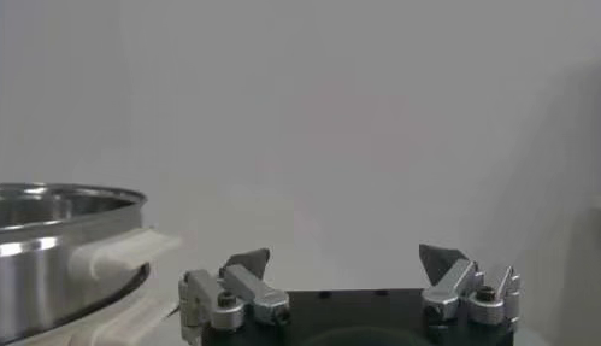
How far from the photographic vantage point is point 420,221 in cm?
61.4

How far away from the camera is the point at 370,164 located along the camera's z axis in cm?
62.3

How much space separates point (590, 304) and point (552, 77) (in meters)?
0.353

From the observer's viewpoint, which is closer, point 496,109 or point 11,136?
point 496,109

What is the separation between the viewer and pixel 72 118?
68.6cm

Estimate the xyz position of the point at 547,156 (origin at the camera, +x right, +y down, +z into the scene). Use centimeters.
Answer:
(37.9, -2.6, 57.4)

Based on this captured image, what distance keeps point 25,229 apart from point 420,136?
1.658ft

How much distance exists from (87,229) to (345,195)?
400 millimetres

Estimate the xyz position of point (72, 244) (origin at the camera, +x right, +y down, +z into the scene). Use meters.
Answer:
(-0.159, 0.050, 0.292)

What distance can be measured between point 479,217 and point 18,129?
0.772 metres

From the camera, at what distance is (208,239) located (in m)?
0.674

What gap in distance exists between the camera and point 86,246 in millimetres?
299

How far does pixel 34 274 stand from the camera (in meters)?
0.274

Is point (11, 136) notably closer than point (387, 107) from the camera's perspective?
No

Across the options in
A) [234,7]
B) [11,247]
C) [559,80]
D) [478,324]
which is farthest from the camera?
[234,7]

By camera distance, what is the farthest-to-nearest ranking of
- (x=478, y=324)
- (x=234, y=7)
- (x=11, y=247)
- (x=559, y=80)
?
(x=234, y=7), (x=559, y=80), (x=11, y=247), (x=478, y=324)

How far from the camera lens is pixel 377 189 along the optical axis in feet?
2.048

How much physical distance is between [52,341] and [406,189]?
479mm

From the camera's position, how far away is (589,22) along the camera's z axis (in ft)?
1.807

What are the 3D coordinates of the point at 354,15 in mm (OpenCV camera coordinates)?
(86, -246, 611)

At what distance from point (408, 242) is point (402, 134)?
17.2 cm

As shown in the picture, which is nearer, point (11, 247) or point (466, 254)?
point (11, 247)

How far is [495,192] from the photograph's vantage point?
0.592 m
